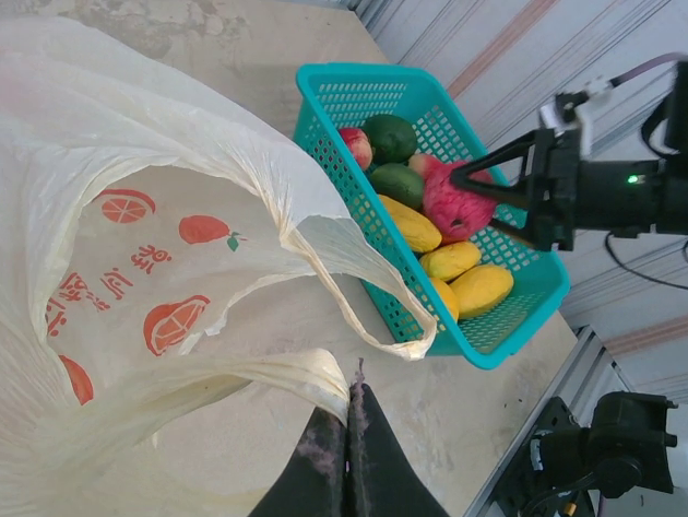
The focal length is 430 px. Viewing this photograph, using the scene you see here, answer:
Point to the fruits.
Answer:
(430, 233)

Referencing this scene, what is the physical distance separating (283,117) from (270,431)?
37.3 cm

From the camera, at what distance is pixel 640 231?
32.6cm

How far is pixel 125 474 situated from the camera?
27.8 centimetres

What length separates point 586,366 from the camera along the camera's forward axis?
26.33 inches

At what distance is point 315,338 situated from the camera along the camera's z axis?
0.418 m

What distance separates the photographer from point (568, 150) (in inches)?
12.78

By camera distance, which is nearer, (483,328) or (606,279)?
(483,328)

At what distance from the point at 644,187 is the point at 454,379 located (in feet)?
0.928

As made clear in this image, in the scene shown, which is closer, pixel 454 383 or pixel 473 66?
pixel 454 383

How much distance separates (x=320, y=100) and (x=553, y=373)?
19.42 inches

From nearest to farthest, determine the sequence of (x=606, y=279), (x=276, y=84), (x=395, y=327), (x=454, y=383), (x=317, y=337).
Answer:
(x=317, y=337) → (x=395, y=327) → (x=454, y=383) → (x=276, y=84) → (x=606, y=279)

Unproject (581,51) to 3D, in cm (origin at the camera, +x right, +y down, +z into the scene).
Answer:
(35.1, -30.5, 62.5)

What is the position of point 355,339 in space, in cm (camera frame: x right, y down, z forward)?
(1.2, 8.4, 44.4)

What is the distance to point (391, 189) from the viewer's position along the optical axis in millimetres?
525

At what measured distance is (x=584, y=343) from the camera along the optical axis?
0.697 meters

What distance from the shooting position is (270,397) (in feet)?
1.201

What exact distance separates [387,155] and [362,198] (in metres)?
0.168
